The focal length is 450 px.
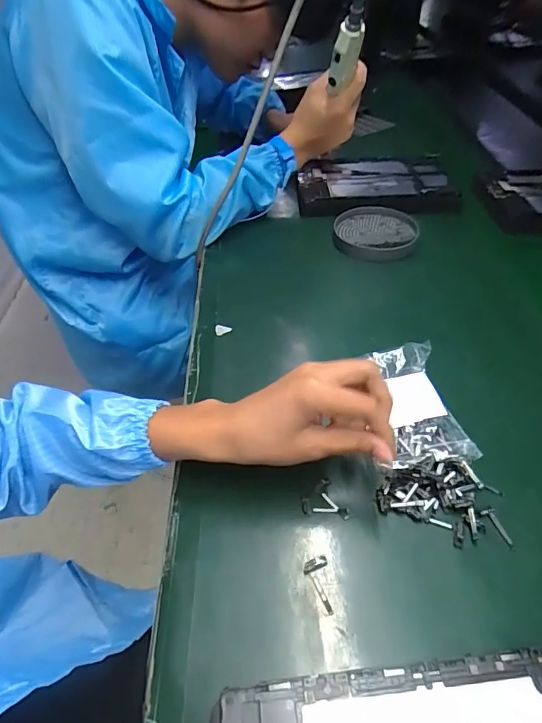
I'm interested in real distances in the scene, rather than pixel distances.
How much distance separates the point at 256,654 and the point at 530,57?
6.295ft

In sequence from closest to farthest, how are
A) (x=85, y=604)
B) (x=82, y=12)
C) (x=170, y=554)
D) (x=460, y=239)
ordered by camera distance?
(x=170, y=554) → (x=85, y=604) → (x=82, y=12) → (x=460, y=239)

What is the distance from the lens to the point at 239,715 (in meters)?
0.239

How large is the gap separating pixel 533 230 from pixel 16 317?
66.40 inches

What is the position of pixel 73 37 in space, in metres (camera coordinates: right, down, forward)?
(-0.227, -0.373, 0.513)

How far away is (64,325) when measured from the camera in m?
0.745

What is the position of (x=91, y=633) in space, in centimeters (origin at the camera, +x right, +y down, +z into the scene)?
(-15.6, 23.6, 38.6)

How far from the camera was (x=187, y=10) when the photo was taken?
0.617 m

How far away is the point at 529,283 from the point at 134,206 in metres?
0.599

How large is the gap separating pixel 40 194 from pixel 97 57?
0.751 feet

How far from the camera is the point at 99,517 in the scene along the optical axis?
112.5 cm

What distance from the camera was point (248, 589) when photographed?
1.014 feet

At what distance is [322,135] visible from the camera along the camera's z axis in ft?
2.204

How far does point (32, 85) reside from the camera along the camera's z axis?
0.564m

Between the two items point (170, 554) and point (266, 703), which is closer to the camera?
point (266, 703)

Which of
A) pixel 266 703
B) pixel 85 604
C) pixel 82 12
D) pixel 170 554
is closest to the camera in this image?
pixel 266 703

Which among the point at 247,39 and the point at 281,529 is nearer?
the point at 281,529

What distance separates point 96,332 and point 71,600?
446 millimetres

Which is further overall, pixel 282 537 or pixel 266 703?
pixel 282 537

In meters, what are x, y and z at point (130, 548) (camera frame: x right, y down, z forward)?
(-0.345, 0.457, 1.092)

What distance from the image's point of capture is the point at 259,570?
1.044 ft

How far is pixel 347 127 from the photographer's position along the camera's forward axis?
653mm

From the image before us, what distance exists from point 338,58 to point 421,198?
226 mm
